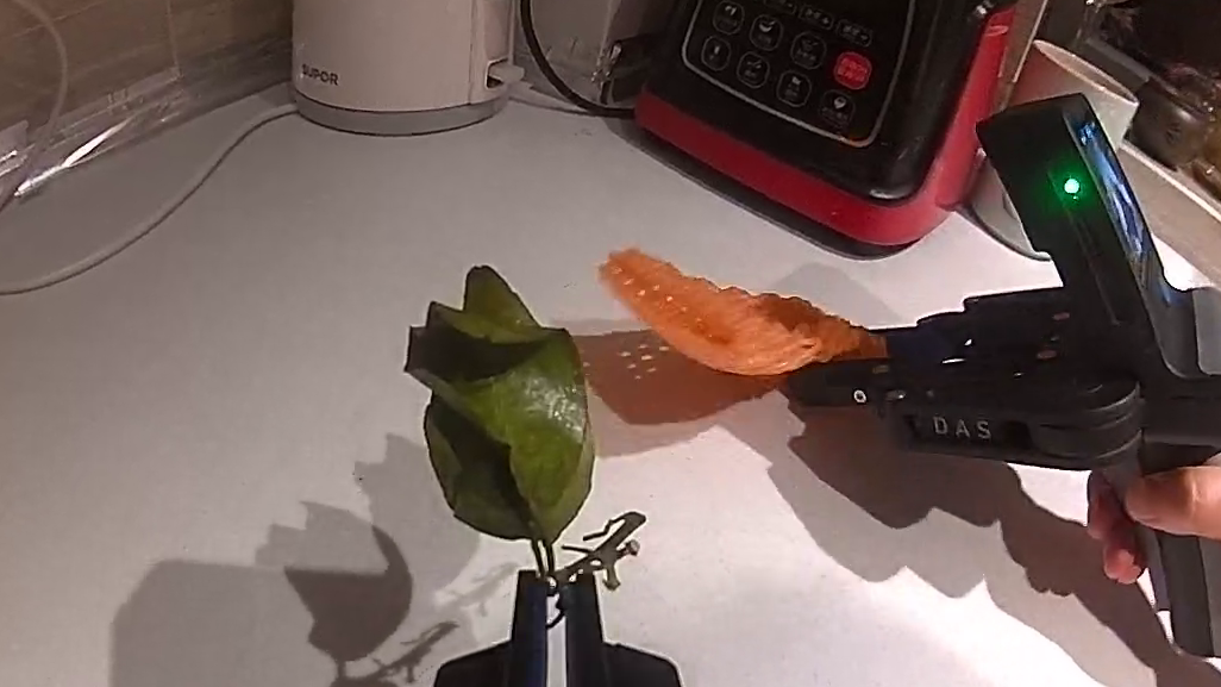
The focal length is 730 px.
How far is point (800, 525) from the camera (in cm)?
25.0
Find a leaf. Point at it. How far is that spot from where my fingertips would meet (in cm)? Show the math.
Where the fingertips would meet: pixel (549, 617), depth ≈ 13.1 cm
Leaf: pixel (512, 426), depth ≈ 13.0 cm
Ahead = object depth - fingertip depth = 13.0 - 13.1 = -0.1 cm
Right of the fingertips ≈ -0.7 cm
Down from the fingertips ≈ -3.5 cm
Distance = √(ahead² + right² + down²) = √((-0.1)² + (-0.7)² + (-3.5)²) = 3.6 cm
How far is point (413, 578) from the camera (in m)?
0.221
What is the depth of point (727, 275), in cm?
34.8
